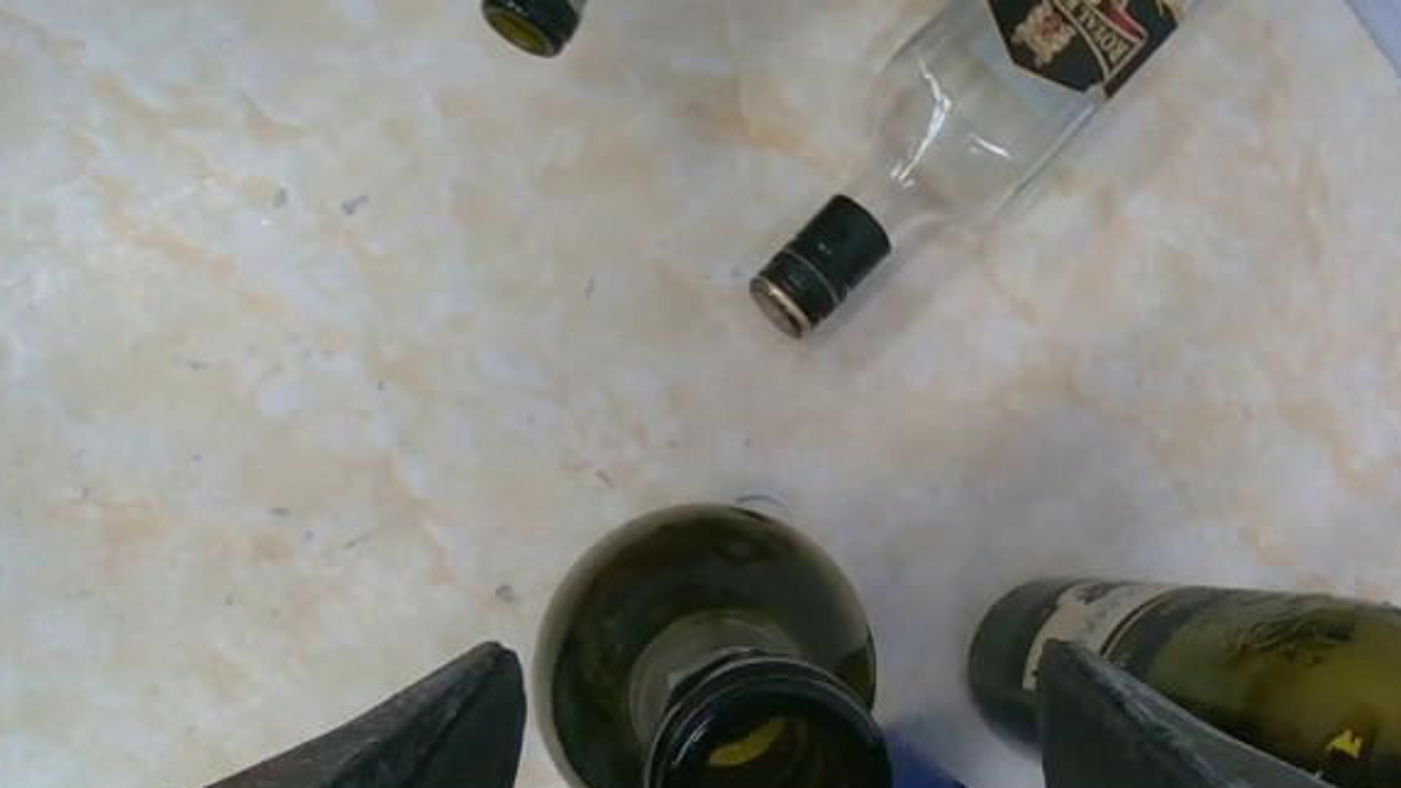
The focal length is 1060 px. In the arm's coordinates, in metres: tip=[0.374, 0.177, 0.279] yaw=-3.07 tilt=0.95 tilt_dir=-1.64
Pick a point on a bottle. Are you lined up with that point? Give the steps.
Bottle: pixel (718, 701)
Spot straight below the gripper: (780, 659)
Error right in the image ≈ -0.012 m
Error up in the image ≈ -0.003 m
Image right, in the arm's axes = (cos(yaw), sin(yaw)) = (cos(-3.07), sin(-3.07)) = (-0.997, -0.072)
Image up, in the arm's axes = (-sin(yaw), cos(yaw)) = (0.072, -0.997)
Move = error right × image right + error up × image up = -0.012 × (-0.997, -0.072) + (-0.003) × (0.072, -0.997) = (0.012, 0.004) m
Goal = tip + move = (0.374, 0.177) + (0.012, 0.004) = (0.386, 0.181) m
Length of the move = √(0.012² + 0.004²) = 0.013 m
Lined up (within 0.02 m)? 0.013 < 0.02, so yes
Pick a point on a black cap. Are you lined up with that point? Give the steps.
Black cap: pixel (826, 262)
Spot straight below the gripper: (780, 659)
Error right in the image ≈ 0.051 m
Error up in the image ≈ 0.123 m
Image right, in the arm's axes = (cos(yaw), sin(yaw)) = (cos(-3.07), sin(-3.07)) = (-0.997, -0.072)
Image up, in the arm's axes = (-sin(yaw), cos(yaw)) = (0.072, -0.997)
Move = error right × image right + error up × image up = 0.051 × (-0.997, -0.072) + 0.123 × (0.072, -0.997) = (-0.042, -0.126) m
Goal = tip + move = (0.374, 0.177) + (-0.042, -0.126) = (0.332, 0.051) m
Length of the move = √((-0.042)² + (-0.126)²) = 0.133 m
Lined up (within 0.02 m)? 0.133 ≥ 0.02, so no
